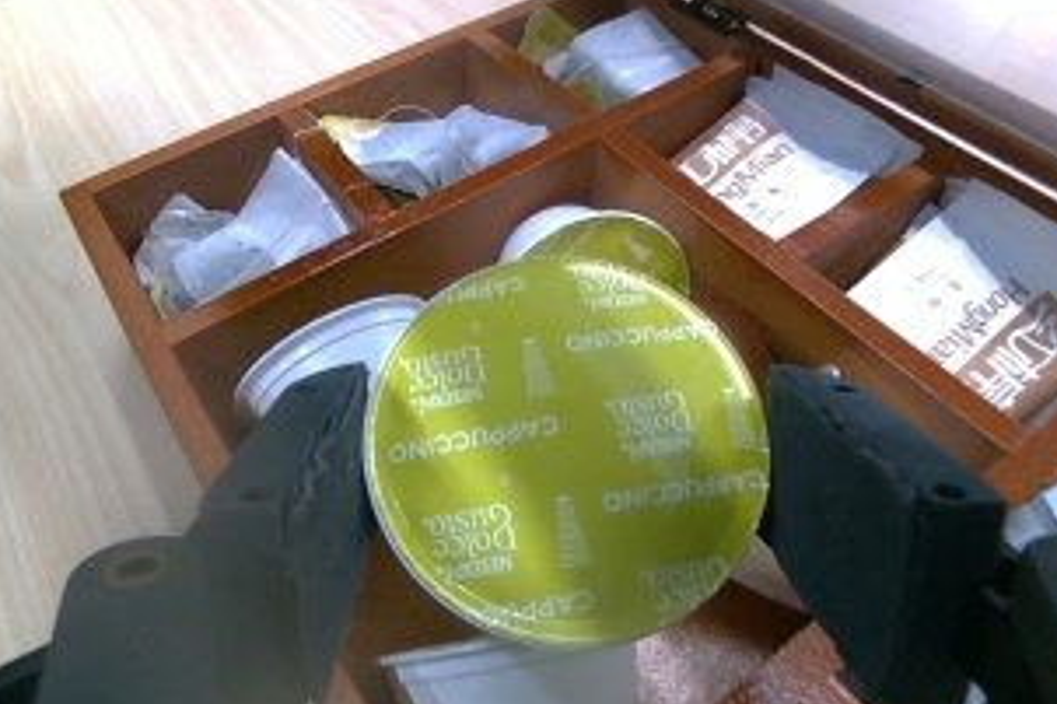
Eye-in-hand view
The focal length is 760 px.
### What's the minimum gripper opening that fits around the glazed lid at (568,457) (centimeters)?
About 4.5 cm.

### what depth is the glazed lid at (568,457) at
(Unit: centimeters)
About 8.4 cm.

